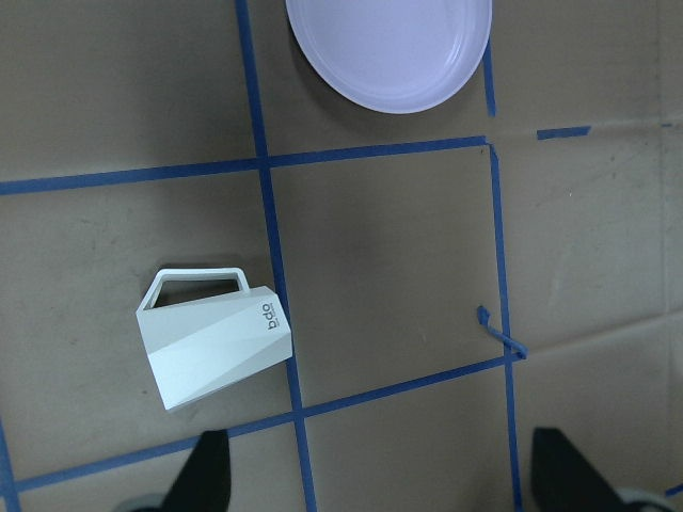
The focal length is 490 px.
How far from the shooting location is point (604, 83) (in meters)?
0.545

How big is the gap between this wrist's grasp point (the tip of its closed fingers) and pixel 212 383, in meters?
0.246

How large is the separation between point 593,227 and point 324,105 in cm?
34.0

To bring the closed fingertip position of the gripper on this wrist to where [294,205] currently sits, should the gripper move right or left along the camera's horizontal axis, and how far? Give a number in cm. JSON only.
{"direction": "left", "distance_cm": 5.9}

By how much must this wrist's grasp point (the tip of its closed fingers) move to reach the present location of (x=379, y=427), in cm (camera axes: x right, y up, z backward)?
(2.2, -11.8, -34.5)

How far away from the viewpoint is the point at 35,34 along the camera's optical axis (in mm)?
372

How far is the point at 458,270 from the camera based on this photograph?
51.4 centimetres

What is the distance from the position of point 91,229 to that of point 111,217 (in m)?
0.019

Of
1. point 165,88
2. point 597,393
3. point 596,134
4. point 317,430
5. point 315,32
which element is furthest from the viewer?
point 597,393

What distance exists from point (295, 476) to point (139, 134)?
0.345 meters

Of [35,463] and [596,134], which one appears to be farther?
[596,134]

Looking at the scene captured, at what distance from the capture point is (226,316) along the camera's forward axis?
0.383m

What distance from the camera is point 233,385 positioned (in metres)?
0.452

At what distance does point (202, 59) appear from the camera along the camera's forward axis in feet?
1.349

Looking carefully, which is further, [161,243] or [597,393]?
[597,393]

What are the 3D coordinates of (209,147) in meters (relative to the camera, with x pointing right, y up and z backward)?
(-0.116, 0.092, -0.421)

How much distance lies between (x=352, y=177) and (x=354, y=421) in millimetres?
243

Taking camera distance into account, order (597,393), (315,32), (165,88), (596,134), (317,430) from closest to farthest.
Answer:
(165,88) < (315,32) < (317,430) < (596,134) < (597,393)

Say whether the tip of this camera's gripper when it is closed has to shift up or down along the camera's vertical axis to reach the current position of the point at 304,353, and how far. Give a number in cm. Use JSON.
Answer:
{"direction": "down", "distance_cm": 3.6}

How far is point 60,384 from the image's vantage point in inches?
15.94

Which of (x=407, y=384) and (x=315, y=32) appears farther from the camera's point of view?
(x=407, y=384)

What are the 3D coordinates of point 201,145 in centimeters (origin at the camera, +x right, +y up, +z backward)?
(-12.3, 9.3, -41.9)

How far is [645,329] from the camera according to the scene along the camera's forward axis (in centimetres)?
60.8

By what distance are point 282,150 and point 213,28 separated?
11.4 cm

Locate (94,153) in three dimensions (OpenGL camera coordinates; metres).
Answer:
(-0.201, 0.082, -0.394)

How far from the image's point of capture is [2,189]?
376 mm

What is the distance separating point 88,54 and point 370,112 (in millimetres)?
239
